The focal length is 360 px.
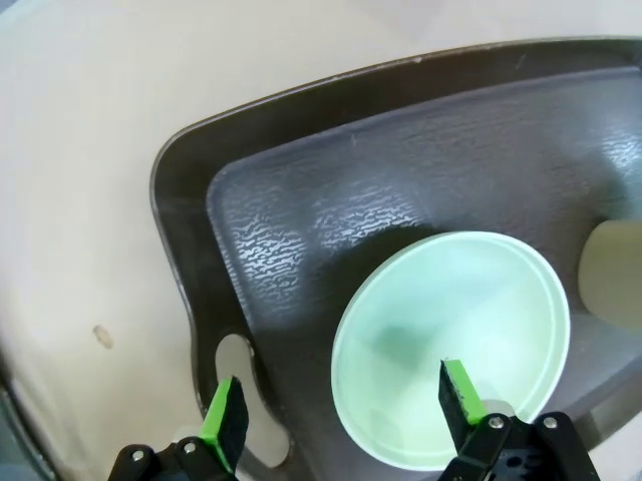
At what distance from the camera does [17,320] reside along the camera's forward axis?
0.183 metres

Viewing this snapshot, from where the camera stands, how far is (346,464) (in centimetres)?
20.2

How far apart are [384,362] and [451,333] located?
0.121 feet

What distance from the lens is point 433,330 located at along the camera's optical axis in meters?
0.168

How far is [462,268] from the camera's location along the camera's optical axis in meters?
0.155

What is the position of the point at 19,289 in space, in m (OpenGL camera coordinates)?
(-0.199, -0.028, -0.181)

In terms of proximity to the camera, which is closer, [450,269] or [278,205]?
[450,269]

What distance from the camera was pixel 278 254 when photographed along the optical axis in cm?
18.6

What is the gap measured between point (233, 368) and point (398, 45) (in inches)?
7.75

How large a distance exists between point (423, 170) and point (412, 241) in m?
0.038

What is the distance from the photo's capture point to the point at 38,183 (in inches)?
6.89

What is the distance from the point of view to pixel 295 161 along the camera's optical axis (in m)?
0.181

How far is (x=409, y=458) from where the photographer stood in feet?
0.476

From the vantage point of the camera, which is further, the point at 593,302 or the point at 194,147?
the point at 593,302

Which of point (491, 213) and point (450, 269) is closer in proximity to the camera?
point (450, 269)

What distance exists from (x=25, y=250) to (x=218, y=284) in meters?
0.138

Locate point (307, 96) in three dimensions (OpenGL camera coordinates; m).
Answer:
(-0.006, 0.067, -0.154)
